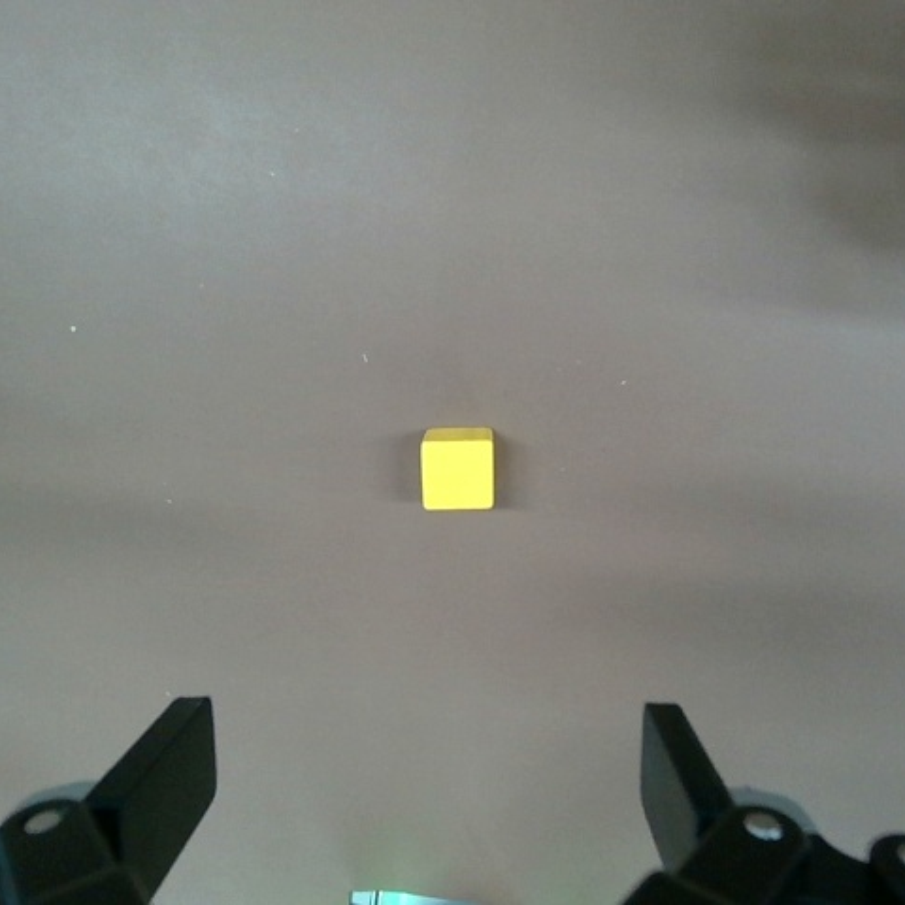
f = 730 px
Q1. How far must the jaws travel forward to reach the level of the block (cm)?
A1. 34.7 cm

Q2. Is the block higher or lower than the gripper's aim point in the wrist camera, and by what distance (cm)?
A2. Up 0.9 cm

